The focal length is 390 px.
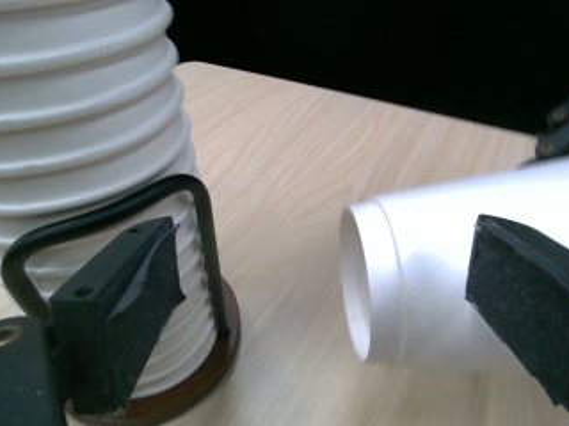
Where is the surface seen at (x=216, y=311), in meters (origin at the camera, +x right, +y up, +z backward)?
(-0.035, -0.051, -0.200)

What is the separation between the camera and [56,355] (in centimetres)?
6.2

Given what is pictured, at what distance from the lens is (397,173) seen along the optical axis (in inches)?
14.43

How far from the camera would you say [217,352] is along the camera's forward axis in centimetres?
21.1

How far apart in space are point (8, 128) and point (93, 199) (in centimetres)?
2.8

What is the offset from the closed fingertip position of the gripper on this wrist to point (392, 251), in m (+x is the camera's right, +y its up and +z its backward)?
(0.026, -0.005, -0.017)

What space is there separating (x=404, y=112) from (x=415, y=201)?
14.31 inches

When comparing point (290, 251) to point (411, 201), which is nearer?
point (411, 201)

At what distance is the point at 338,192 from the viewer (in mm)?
343

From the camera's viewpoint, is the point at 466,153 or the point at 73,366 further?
the point at 466,153

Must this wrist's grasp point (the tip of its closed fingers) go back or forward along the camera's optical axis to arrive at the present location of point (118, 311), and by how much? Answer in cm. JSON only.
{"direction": "back", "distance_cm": 4.5}

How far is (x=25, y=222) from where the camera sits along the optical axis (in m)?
0.117

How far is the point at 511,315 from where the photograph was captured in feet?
0.269

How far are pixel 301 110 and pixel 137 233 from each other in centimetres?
40.5

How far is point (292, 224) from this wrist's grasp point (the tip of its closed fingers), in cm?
19.6

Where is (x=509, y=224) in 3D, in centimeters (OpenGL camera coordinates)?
(5.2, -0.3, -8.9)

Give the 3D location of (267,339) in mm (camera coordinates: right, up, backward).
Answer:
(-10, -76, -230)

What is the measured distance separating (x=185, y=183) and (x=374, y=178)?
0.254 metres

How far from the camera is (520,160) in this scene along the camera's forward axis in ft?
1.267

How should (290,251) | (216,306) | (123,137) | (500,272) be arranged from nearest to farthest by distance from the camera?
(500,272)
(123,137)
(216,306)
(290,251)

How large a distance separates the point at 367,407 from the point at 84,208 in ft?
0.550

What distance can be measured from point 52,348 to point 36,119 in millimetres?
63

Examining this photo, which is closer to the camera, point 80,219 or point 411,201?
point 80,219

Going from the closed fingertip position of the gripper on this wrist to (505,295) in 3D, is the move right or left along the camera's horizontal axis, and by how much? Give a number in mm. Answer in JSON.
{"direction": "right", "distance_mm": 39}

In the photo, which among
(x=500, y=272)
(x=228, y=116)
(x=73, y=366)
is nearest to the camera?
(x=73, y=366)

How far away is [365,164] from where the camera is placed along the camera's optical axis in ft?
1.244

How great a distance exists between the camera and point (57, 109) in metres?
0.100
